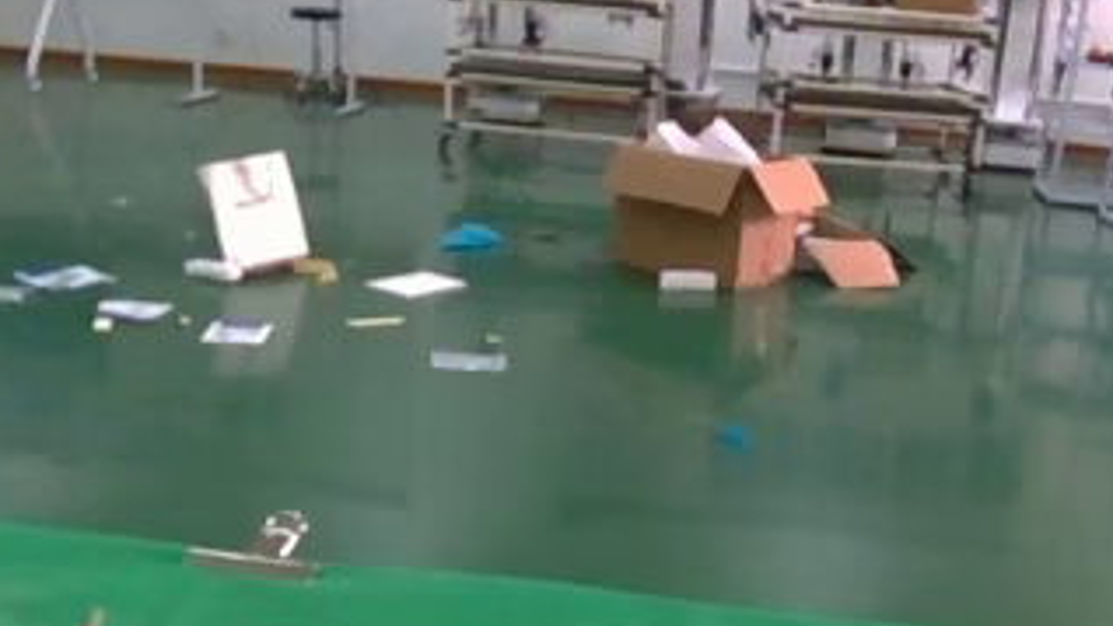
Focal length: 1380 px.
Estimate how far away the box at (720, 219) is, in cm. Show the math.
Actual span ~ 59.1 cm
Edges: (614, 210), (799, 226)
Span in the image = sqrt((799 - 614)**2 + (226 - 210)**2) = 186 px
Distance from the camera = focal length * actual span / span in the image = 1380 * 59.1 / 186 = 438.5 cm
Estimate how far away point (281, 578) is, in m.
0.757
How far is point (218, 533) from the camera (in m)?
2.592
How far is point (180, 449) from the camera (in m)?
2.917
